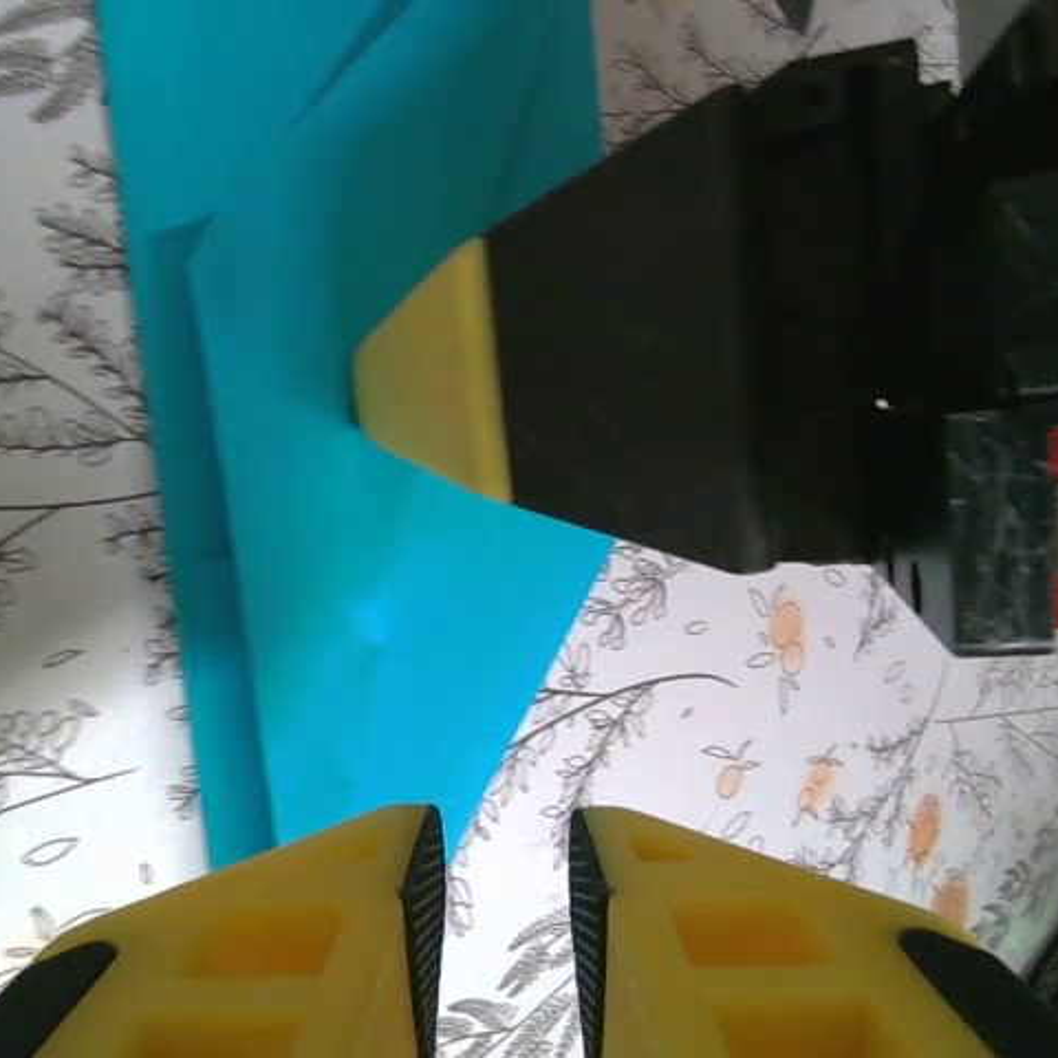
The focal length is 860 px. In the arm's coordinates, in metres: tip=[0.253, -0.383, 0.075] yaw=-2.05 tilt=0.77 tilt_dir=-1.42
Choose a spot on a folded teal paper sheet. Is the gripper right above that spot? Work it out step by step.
Folded teal paper sheet: at (355, 596)
Where the gripper would land: (284, 735)
Gap right in the picture ~ 0.014 m
Gap up in the picture ~ 0.022 m
Picture right, in the arm's axes = (cos(yaw), sin(yaw)) = (cos(-2.05), sin(-2.05)) = (-0.461, -0.887)
Picture up, in the arm's axes = (-sin(yaw), cos(yaw)) = (0.887, -0.461)
Move = gap right * picture right + gap up * picture up = 0.014 * (-0.461, -0.887) + 0.022 * (0.887, -0.461) = (0.013, -0.023) m
Goal = tip + move = (0.253, -0.383) + (0.013, -0.023) = (0.266, -0.406) m
Distance to move = sqrt(0.013**2 + (-0.023)**2) = 0.026 m
Lined up (within 0.02 m)? 0.026 >= 0.02, so no
